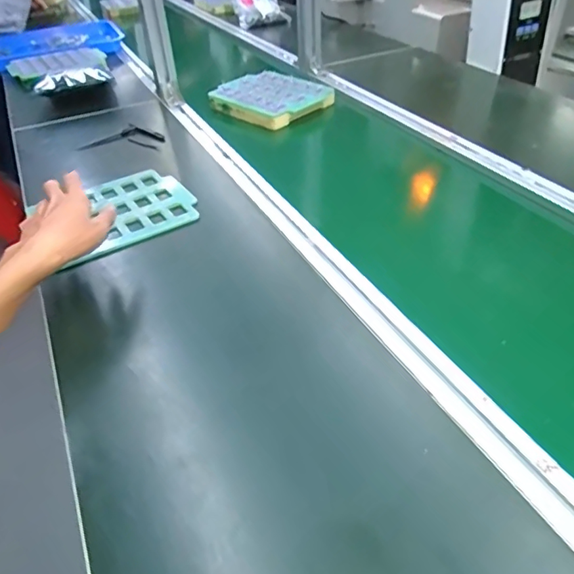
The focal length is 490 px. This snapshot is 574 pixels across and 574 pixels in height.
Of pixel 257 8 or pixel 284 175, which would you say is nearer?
pixel 284 175

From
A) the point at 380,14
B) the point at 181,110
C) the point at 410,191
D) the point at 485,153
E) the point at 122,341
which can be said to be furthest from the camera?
the point at 410,191

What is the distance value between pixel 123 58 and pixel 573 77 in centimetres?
114.3

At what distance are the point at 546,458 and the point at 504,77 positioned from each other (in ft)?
3.11

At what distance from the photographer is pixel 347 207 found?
1912mm

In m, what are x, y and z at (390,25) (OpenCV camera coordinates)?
(0.308, -0.779, 1.470)

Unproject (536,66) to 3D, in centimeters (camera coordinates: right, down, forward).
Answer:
(55.2, -48.8, 109.2)

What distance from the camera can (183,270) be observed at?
625 mm

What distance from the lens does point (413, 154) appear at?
5.406 ft

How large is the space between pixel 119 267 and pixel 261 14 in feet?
3.97

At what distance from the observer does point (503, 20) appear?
102.0 cm

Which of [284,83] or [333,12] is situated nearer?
[284,83]

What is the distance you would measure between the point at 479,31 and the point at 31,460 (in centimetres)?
136.1

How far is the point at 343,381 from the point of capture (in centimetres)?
55.3

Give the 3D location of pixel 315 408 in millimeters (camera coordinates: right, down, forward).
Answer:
(32, 136, 551)

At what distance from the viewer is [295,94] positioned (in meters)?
0.97

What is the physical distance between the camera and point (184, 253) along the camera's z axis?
25.12 inches

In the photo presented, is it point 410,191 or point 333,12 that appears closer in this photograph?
point 333,12

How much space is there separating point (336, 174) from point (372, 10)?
21.29 inches

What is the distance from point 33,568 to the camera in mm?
1041

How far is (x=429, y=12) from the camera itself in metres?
1.39

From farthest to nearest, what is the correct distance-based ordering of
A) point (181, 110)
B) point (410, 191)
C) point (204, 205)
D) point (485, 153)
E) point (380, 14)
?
point (410, 191), point (380, 14), point (181, 110), point (485, 153), point (204, 205)

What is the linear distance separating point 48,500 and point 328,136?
1.36 m
